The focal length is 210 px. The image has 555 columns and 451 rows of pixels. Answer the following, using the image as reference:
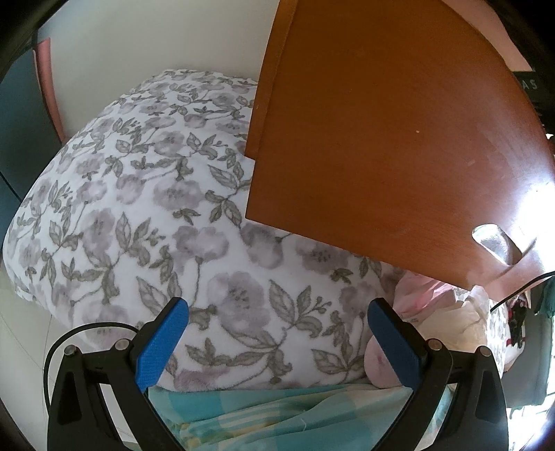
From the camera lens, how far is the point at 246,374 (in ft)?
0.622

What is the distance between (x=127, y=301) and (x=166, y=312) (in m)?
0.160

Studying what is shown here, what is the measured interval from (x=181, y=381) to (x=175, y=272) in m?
0.124

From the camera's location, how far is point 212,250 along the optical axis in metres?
0.246

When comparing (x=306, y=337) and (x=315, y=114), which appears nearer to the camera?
(x=315, y=114)

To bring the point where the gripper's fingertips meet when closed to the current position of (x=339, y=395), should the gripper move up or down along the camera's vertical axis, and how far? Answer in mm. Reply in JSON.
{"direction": "down", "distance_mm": 96}

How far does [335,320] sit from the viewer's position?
0.240 m

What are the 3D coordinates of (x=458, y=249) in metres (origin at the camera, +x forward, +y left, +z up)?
(0.110, -0.129, -0.007)

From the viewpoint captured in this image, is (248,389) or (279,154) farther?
(248,389)

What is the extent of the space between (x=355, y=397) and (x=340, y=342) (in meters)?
0.100

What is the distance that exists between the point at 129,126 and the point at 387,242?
0.479 m

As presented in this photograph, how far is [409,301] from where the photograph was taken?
0.224 m

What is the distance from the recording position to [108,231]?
0.718ft

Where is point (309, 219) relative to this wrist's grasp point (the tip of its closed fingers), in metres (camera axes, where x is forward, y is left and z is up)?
(-0.009, -0.019, 0.046)

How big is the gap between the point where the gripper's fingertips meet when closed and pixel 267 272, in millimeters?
119

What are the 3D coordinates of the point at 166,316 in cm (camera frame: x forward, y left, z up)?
(8.5, 5.1, -3.6)

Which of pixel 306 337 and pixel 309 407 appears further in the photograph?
pixel 306 337

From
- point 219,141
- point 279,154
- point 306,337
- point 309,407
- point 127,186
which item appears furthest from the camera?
point 219,141

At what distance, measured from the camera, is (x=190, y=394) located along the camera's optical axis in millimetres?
160

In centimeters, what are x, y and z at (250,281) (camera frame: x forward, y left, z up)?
(24.0, 3.0, -4.9)

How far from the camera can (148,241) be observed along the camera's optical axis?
22.9 centimetres

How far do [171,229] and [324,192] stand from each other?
21.2cm

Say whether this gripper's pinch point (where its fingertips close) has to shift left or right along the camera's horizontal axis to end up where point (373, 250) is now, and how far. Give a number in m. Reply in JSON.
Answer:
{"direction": "right", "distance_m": 0.066}

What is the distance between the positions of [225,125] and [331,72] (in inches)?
14.40

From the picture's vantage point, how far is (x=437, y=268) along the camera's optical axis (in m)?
0.136

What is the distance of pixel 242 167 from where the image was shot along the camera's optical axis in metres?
0.315

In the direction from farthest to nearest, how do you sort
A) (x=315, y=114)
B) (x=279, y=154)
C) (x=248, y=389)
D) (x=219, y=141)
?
(x=219, y=141), (x=248, y=389), (x=279, y=154), (x=315, y=114)
